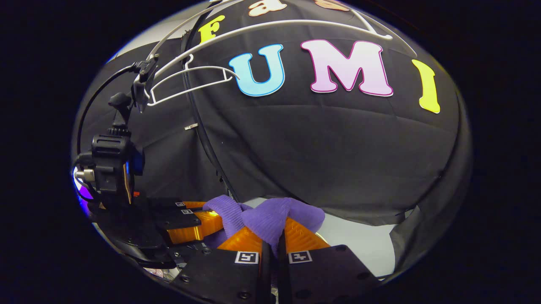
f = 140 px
> depth from camera for the black cloth wall seen at (338,147)
Answer in centimeters.
I'd say 58.1cm.
> What's farther from the viewpoint: the spot at (176,86) or the spot at (170,147)?
The spot at (170,147) is the farther one.
> Guess how far the spot at (310,133) is from the lens. Answer in centimeters.
Its depth is about 61.3cm.
> Could you estimate how far the spot at (169,96) is from the camera? Answer in centimeters.
It's roughly 66.7cm from the lens.
